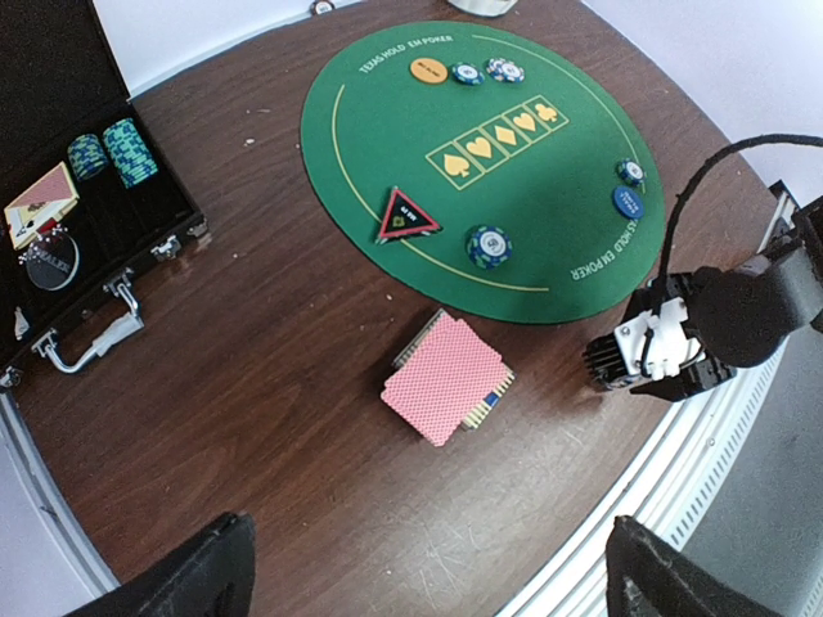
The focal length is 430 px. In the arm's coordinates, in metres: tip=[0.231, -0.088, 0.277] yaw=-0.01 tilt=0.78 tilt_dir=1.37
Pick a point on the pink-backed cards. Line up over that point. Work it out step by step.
Pink-backed cards: pixel (444, 375)
Going straight down, the gripper lands at: (367, 489)
Error right in the image ≈ 0.058 m
Error up in the image ≈ 0.095 m
Image right, in the arm's axes = (cos(yaw), sin(yaw)) = (cos(-0.01), sin(-0.01)) = (1.000, -0.010)
Image up, in the arm's axes = (-sin(yaw), cos(yaw)) = (0.010, 1.000)
Move = error right × image right + error up × image up = 0.058 × (1.000, -0.010) + 0.095 × (0.010, 1.000) = (0.059, 0.094) m
Target = tip + move = (0.231, -0.088) + (0.059, 0.094) = (0.290, 0.006) m
Distance to move = √(0.059² + 0.094²) = 0.111 m
Lined up before the move (within 0.02 m)? 0.111 ≥ 0.02, so no
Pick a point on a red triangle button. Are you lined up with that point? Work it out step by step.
Red triangle button: pixel (406, 215)
Going straight down, the gripper lands at: (367, 489)
Error right in the image ≈ 0.026 m
Error up in the image ≈ 0.256 m
Image right, in the arm's axes = (cos(yaw), sin(yaw)) = (cos(-0.01), sin(-0.01)) = (1.000, -0.010)
Image up, in the arm's axes = (-sin(yaw), cos(yaw)) = (0.010, 1.000)
Move = error right × image right + error up × image up = 0.026 × (1.000, -0.010) + 0.256 × (0.010, 1.000) = (0.029, 0.256) m
Target = tip + move = (0.231, -0.088) + (0.029, 0.256) = (0.260, 0.168) m
Distance to move = √(0.029² + 0.256²) = 0.258 m
Lined up (within 0.02 m)? 0.258 ≥ 0.02, so no
